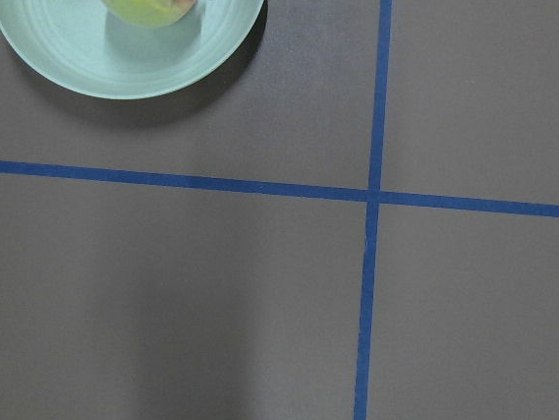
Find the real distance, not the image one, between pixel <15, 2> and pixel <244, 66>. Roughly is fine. 0.19 m
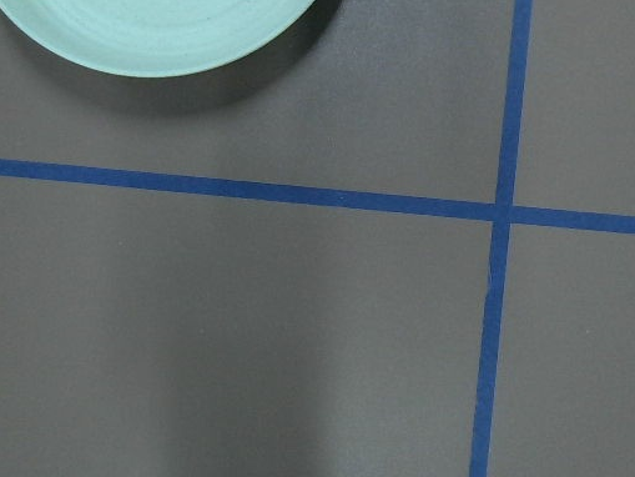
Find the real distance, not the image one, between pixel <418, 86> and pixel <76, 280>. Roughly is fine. 0.22 m
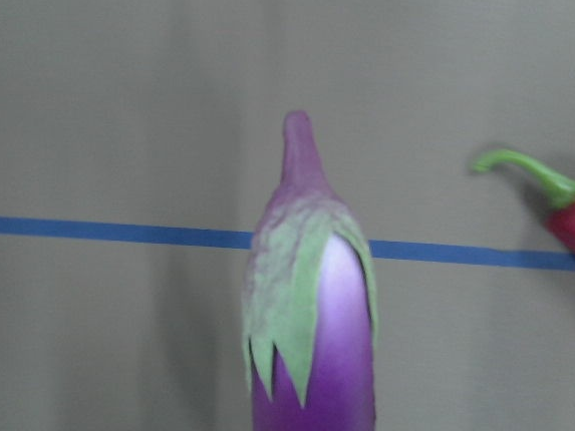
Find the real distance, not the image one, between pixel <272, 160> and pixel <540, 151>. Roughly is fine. 0.15 m
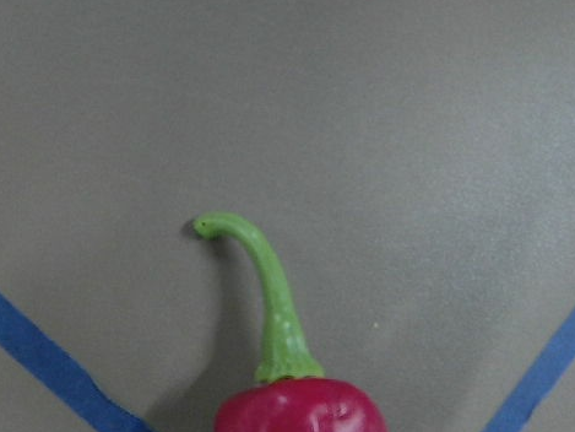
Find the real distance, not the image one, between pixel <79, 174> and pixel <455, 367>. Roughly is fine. 0.13 m
